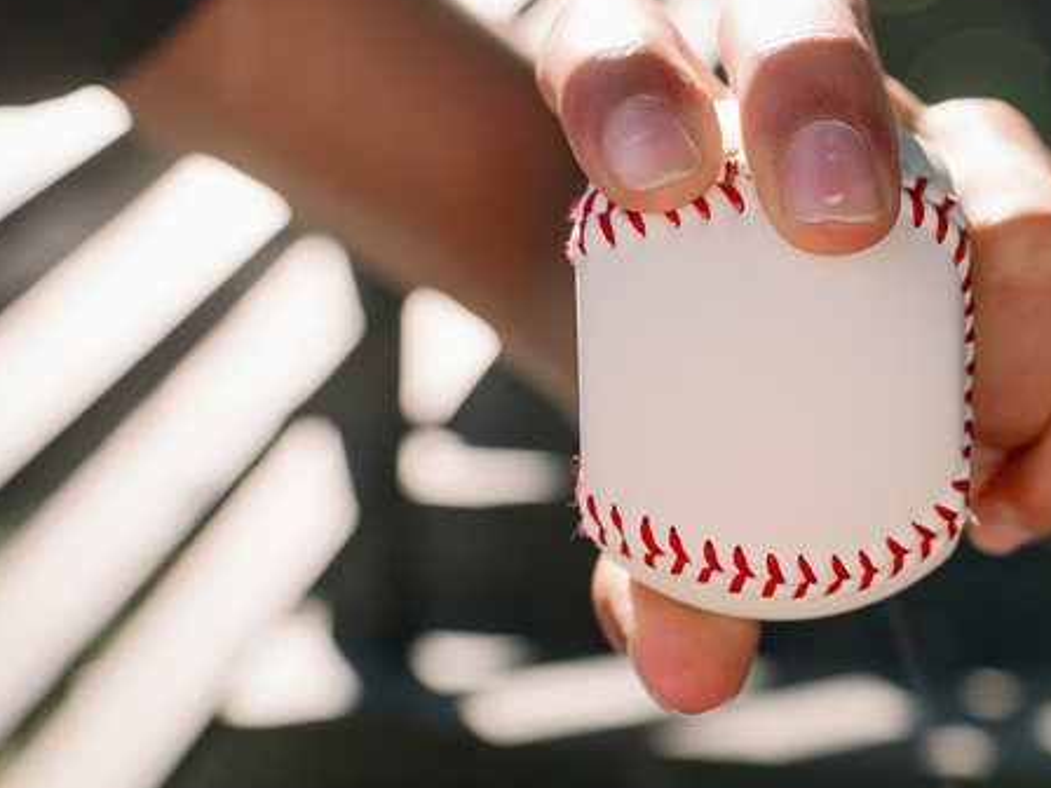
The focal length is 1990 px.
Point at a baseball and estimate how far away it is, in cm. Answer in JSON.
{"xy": [773, 397], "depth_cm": 28.2}
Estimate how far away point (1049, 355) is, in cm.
30.9
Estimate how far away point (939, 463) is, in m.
0.29
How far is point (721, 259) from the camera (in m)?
0.28
